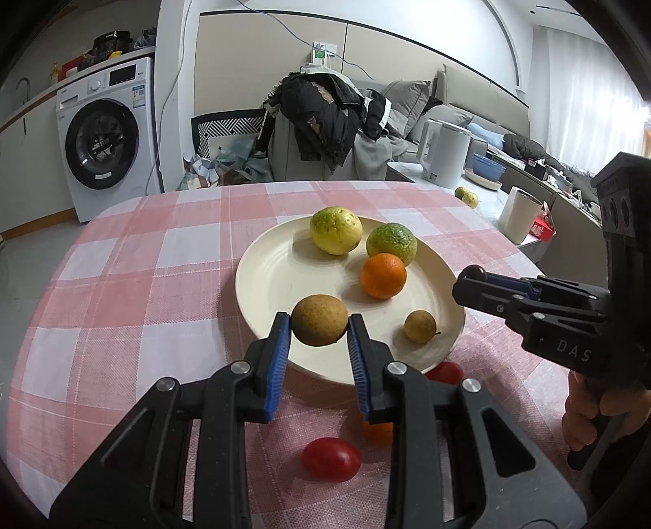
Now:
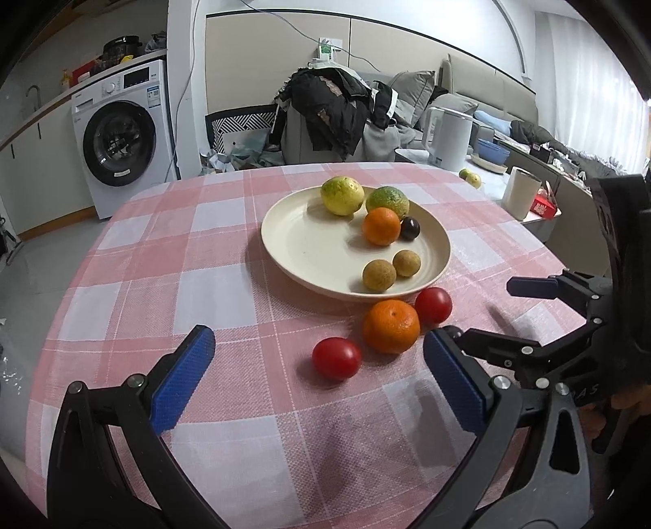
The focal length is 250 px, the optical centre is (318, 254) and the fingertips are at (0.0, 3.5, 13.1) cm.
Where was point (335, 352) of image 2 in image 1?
[329, 457]
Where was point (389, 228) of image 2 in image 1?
[395, 280]
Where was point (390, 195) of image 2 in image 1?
[398, 237]
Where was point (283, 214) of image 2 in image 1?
[265, 253]
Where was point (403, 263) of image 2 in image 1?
[416, 328]
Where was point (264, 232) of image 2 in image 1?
[239, 279]
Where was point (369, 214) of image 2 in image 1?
[370, 261]
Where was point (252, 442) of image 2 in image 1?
out of view
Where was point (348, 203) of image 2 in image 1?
[343, 242]
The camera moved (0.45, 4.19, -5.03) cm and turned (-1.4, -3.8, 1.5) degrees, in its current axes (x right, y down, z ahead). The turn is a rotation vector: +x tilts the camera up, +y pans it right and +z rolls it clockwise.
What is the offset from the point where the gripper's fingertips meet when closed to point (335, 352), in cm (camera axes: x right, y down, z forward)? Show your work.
In image 1: (329, 457)
Lens distortion: too large to triangulate
Depth by eye ≈ 14.7 cm
Right of the camera ≈ 1.1 cm
Down from the camera ≈ 6.1 cm
From the fingertips = (right, down, depth) - fingertips = (1.1, 6.1, 14.7) - (0.0, 3.5, 13.1) = (1.1, 2.6, 1.6) cm
Would closing now pinch that exact spot? no
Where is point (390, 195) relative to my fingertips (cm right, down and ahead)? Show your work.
In image 1: (398, 237)
Lens distortion: too large to triangulate
Depth by eye ≈ 26.8 cm
Right of the camera ≈ 8.1 cm
Down from the camera ≈ -6.7 cm
From the fingertips = (right, down, depth) - fingertips = (8.1, -6.7, 26.8) - (0.0, 3.5, 13.1) = (8.1, -10.2, 13.7) cm
Would closing now pinch that exact spot? no
